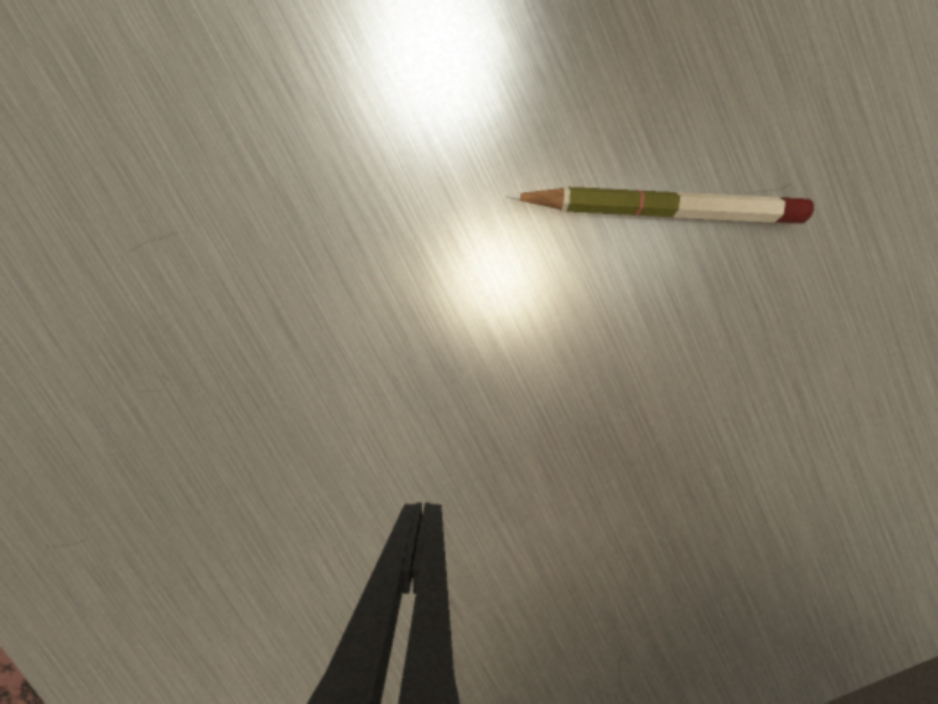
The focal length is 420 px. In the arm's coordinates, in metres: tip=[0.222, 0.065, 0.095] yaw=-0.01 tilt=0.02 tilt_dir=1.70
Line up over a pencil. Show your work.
Pencil: at (671, 204)
Spot straight below the gripper: (440, 421)
Offset right in the image ≈ 0.093 m
Offset up in the image ≈ 0.096 m
Image right, in the arm's axes = (cos(yaw), sin(yaw)) = (cos(-0.01), sin(-0.01)) = (1.000, -0.010)
Image up, in the arm's axes = (-sin(yaw), cos(yaw)) = (0.010, 1.000)
Move = offset right × image right + offset up × image up = 0.093 × (1.000, -0.010) + 0.096 × (0.010, 1.000) = (0.094, 0.095) m
New position = tip + move = (0.222, 0.065) + (0.094, 0.095) = (0.316, 0.160) m
Length of the move = √(0.094² + 0.095²) = 0.134 m
Lined up before moving (within 0.02 m)? 0.134 ≥ 0.02, so no
